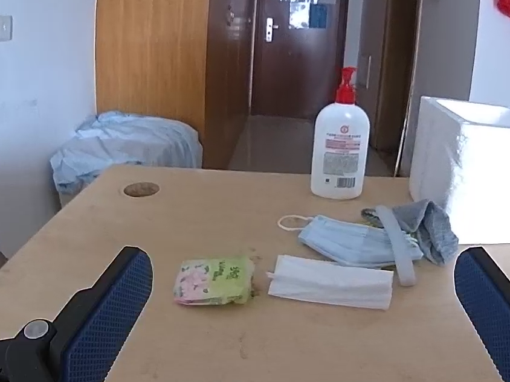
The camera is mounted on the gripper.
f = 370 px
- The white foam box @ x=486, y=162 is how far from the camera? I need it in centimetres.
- approx. 39.8 cm
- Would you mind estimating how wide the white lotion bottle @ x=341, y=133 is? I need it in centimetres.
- approx. 7.8 cm
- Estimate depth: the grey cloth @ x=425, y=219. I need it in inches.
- approx. 16.8 in
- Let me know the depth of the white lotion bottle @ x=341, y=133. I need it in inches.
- approx. 20.4 in
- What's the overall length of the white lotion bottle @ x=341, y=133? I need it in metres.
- approx. 0.191 m
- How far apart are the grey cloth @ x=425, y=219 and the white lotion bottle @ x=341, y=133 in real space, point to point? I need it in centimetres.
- approx. 17.0 cm
